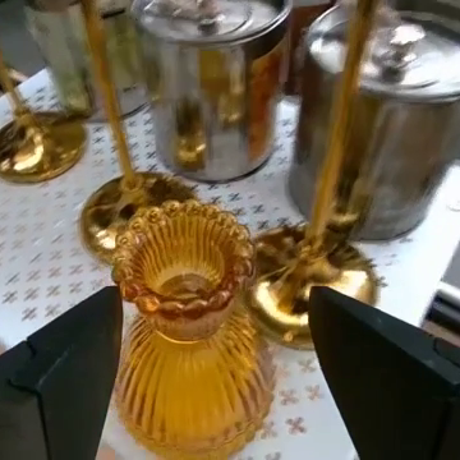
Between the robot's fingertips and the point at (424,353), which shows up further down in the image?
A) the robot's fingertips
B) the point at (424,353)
B

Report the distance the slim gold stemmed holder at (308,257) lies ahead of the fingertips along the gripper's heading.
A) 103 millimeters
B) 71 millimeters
B

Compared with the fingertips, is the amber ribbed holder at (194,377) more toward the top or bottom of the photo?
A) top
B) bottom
B

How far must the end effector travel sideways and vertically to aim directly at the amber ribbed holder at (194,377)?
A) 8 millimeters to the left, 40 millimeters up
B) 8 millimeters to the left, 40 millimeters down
B

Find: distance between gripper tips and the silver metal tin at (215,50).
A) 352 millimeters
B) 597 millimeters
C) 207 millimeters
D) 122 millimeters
D

